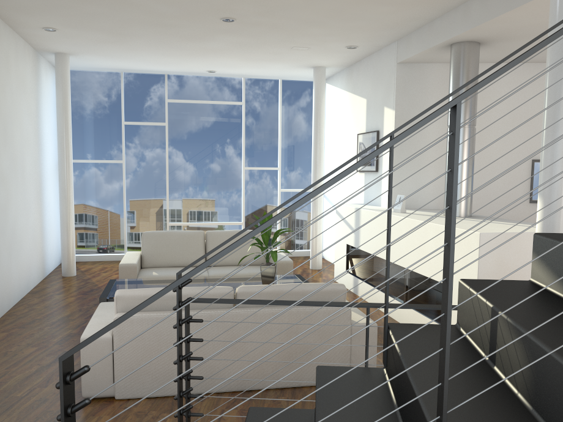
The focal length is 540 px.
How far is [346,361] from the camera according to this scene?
9.91ft

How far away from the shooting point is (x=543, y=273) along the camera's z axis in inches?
69.7

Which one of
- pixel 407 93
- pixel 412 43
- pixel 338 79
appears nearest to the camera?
pixel 412 43

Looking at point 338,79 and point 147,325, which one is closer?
point 147,325

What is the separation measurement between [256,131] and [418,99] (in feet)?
9.07

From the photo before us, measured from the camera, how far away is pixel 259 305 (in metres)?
2.98

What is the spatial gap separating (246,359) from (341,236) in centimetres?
295

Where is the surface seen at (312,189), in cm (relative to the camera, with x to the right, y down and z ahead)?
(37, -26, 653)

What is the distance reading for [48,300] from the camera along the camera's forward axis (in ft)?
16.0

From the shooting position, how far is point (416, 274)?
4022mm

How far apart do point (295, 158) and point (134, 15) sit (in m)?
3.52

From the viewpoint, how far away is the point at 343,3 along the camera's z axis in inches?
157

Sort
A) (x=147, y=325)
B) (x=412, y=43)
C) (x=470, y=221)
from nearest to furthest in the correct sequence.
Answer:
(x=147, y=325), (x=470, y=221), (x=412, y=43)

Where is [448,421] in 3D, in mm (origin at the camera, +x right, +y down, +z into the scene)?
(363, 456, 1162)

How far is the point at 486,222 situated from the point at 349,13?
189 centimetres

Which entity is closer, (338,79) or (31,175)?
(31,175)

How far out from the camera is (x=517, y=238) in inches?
128

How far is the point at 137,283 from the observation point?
432 centimetres

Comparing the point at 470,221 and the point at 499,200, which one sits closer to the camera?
the point at 470,221

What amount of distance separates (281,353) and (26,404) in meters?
1.34

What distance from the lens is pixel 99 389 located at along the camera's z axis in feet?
9.12

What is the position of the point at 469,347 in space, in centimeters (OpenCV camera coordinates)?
(58, 42, 166)

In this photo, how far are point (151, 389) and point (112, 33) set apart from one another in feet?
11.2
